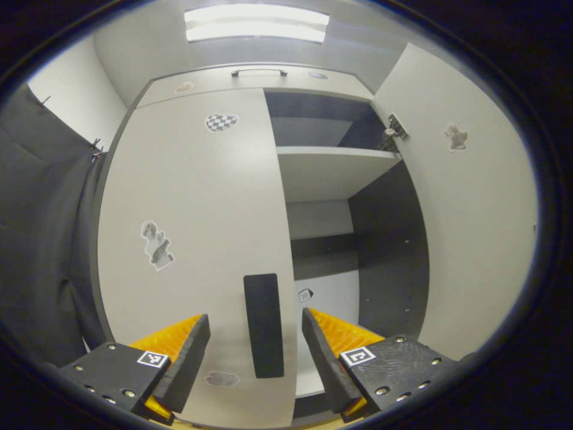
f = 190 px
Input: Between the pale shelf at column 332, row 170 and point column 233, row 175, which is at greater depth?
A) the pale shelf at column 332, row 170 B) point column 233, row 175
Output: A) the pale shelf at column 332, row 170
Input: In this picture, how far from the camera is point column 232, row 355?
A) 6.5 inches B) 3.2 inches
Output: A) 6.5 inches
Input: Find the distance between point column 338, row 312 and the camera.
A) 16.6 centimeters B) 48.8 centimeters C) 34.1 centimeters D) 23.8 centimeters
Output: B) 48.8 centimeters
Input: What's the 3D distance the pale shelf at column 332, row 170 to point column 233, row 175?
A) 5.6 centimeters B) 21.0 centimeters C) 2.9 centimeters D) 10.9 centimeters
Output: B) 21.0 centimeters
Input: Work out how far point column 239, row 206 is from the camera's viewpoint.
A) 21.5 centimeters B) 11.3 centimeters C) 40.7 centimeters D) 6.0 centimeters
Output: A) 21.5 centimeters
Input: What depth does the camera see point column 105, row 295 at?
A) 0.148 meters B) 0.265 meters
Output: A) 0.148 meters
